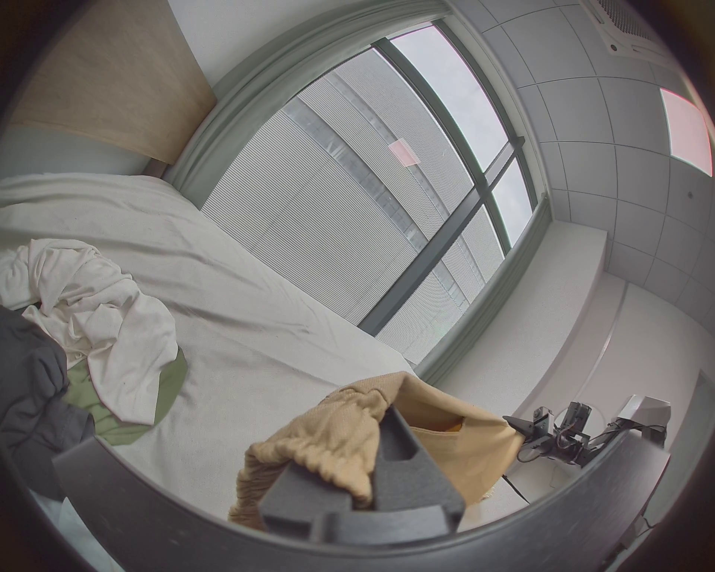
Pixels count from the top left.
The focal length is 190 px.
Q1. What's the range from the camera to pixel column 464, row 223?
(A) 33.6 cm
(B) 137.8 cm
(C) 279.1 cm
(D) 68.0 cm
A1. (B)

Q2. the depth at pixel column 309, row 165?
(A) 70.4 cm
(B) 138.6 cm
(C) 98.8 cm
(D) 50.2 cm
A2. (C)

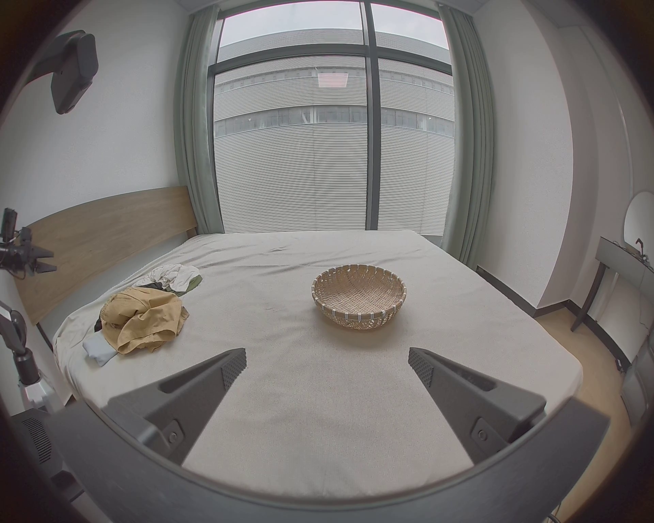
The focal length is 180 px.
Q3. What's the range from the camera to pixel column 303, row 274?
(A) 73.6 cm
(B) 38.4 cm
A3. (A)

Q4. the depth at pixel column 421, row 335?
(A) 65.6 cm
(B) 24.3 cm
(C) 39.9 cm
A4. (C)

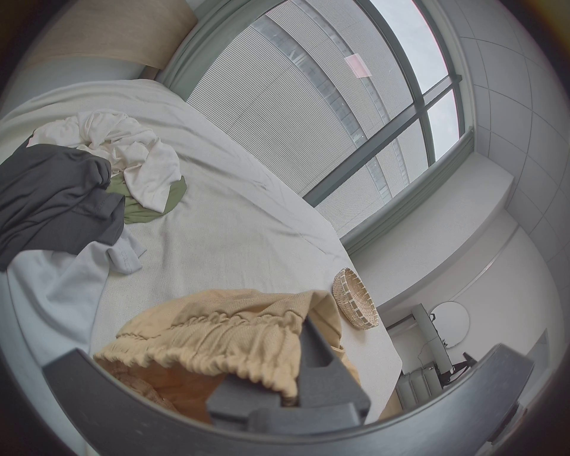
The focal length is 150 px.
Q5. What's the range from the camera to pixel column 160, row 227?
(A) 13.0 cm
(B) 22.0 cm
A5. (B)

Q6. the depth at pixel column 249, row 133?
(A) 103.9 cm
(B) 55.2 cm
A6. (A)

